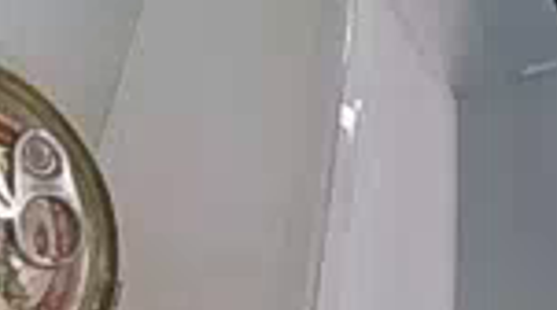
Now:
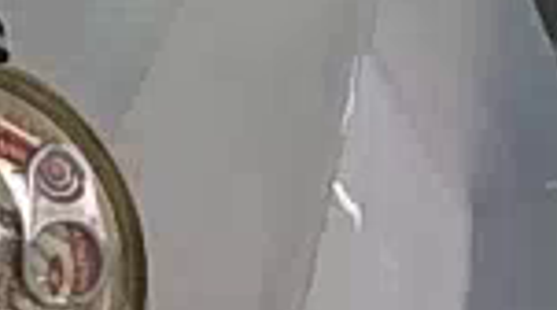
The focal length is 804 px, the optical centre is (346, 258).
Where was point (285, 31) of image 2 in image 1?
out of view
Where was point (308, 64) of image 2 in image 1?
out of view
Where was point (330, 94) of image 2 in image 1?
out of view
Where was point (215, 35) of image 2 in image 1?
out of view
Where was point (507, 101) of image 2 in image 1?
out of view
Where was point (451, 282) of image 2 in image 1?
[441, 167]
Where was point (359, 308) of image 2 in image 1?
[360, 190]
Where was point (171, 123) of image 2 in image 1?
[187, 14]
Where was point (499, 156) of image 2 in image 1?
[480, 45]
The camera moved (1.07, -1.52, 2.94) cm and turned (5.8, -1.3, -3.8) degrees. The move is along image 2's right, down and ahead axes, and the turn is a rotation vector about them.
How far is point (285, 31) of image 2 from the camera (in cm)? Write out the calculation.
Match in image 1: out of view, so can't triangulate
Estimated depth: about 22.5 cm
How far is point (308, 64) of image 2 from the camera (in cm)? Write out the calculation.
Match in image 1: out of view, so can't triangulate
Estimated depth: about 20.5 cm
